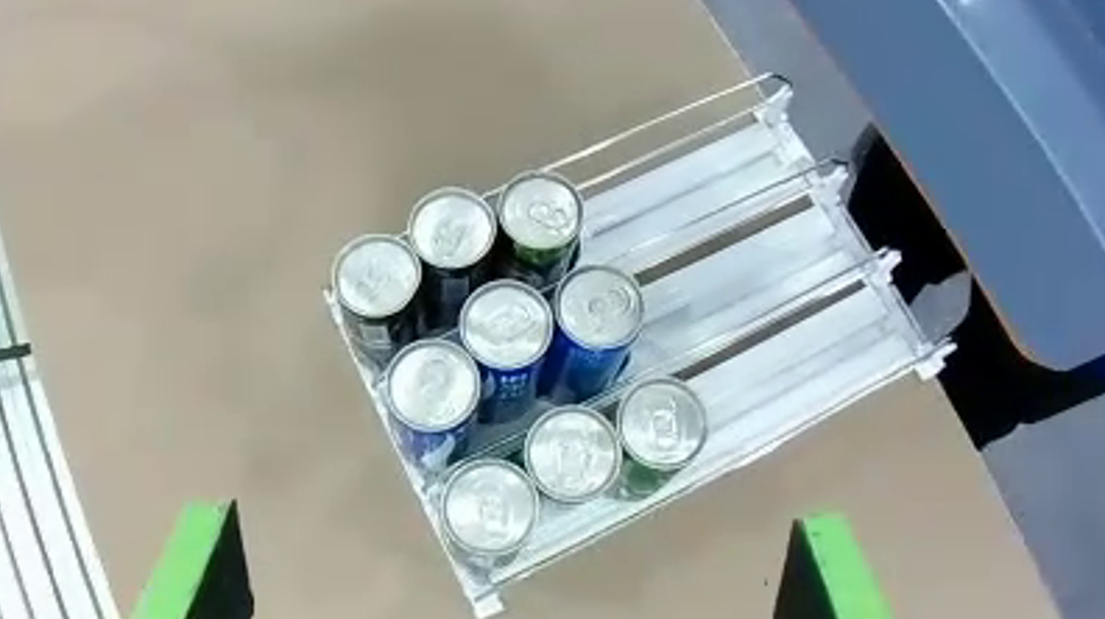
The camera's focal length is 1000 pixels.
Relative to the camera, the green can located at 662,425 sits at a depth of 53cm.
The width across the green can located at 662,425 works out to 5cm.
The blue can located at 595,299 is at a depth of 56cm.
